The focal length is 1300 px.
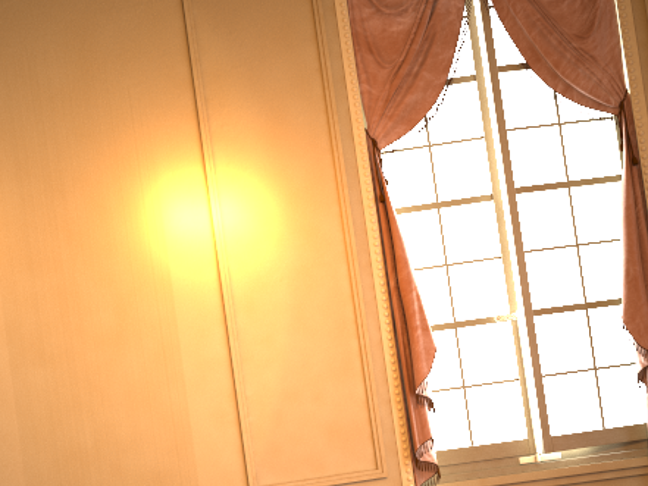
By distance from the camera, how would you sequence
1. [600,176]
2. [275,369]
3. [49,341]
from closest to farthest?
[49,341]
[275,369]
[600,176]

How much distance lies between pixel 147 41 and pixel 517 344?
7.75 feet

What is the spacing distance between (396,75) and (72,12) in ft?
5.24

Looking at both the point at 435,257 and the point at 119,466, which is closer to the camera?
the point at 119,466

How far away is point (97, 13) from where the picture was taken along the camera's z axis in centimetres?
620

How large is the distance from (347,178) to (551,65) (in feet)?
3.76

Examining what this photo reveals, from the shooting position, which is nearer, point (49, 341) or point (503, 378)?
point (49, 341)

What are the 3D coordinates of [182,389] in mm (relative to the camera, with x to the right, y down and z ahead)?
(-661, 687, 6050)

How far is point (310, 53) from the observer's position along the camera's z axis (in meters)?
6.56

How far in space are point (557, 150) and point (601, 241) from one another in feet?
1.68

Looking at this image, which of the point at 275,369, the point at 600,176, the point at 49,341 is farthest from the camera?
the point at 600,176

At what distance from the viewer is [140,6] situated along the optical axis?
20.7ft

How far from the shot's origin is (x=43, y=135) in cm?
593

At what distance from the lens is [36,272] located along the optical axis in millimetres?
5772

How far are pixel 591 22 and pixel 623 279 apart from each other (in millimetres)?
1274

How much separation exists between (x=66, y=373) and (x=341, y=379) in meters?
1.36

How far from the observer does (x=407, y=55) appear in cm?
655

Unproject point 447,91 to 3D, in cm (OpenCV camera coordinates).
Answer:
(61, -75, 663)

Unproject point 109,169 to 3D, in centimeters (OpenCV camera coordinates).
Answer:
(-100, -34, 608)

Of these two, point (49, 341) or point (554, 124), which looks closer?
point (49, 341)

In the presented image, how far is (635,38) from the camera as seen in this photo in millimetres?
6525

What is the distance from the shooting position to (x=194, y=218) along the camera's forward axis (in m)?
6.23

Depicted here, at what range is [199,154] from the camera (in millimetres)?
6298
